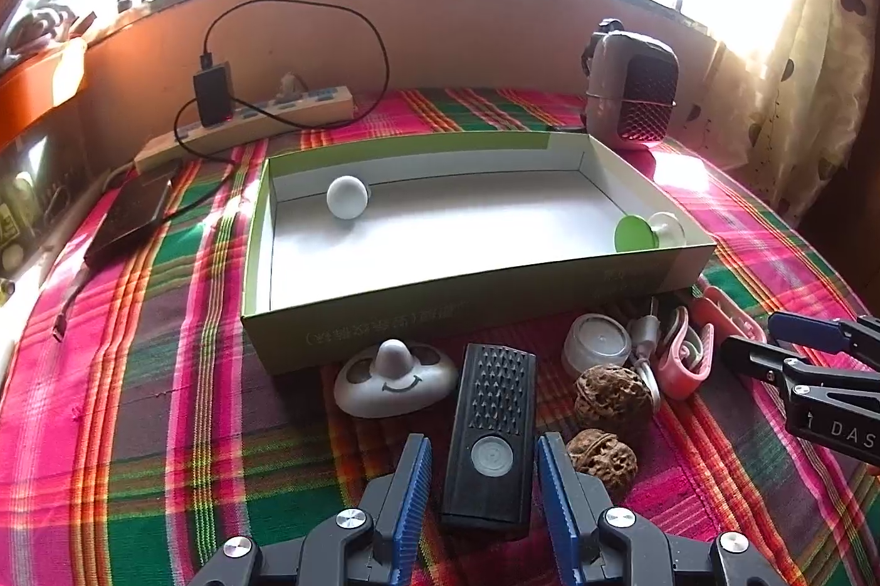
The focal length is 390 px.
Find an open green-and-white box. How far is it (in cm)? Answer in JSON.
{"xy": [382, 321], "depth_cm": 14.2}
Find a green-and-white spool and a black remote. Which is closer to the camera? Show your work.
Green-and-white spool: pixel (645, 231), depth: about 19.1 cm
Black remote: pixel (492, 439), depth: about 11.4 cm
Compare the depths: 11.4 < 19.1
Answer: black remote
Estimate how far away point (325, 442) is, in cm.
13.0
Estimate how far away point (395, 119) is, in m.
0.347
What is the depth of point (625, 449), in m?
0.121
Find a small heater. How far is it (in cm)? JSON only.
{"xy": [632, 89], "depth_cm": 29.0}
